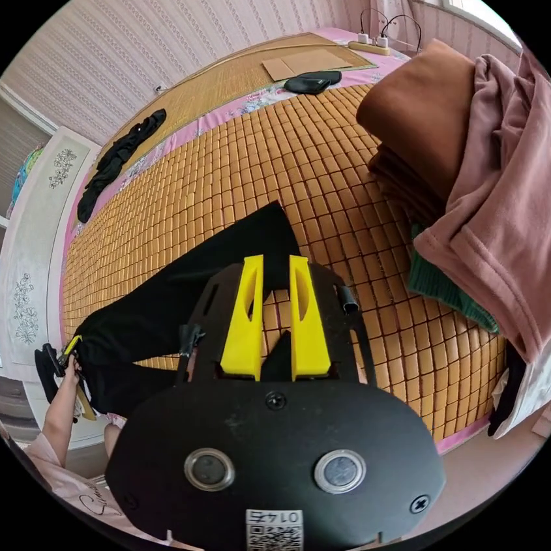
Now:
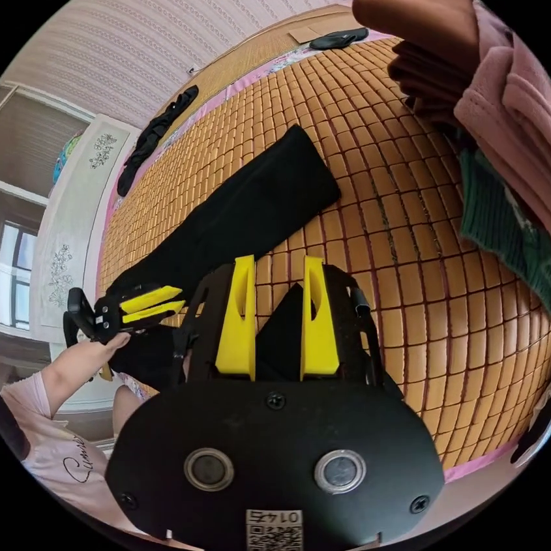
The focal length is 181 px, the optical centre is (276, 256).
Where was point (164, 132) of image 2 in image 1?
[128, 156]
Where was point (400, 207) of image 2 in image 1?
[362, 266]
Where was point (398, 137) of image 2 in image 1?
[362, 205]
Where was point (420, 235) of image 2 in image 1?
[377, 288]
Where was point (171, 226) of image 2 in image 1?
[148, 270]
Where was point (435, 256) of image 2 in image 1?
[388, 303]
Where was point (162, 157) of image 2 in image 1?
[128, 187]
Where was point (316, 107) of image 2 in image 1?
[292, 166]
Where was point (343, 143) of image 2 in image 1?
[317, 208]
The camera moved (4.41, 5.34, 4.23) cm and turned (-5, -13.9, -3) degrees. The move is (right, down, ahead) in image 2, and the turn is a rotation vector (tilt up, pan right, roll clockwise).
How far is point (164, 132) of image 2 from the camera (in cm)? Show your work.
In image 1: (128, 156)
Lens distortion: too large to triangulate
Depth by eye ≈ 64.9 cm
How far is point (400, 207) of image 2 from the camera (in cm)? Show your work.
In image 1: (362, 266)
Lens distortion: too large to triangulate
Depth by eye ≈ 15.5 cm
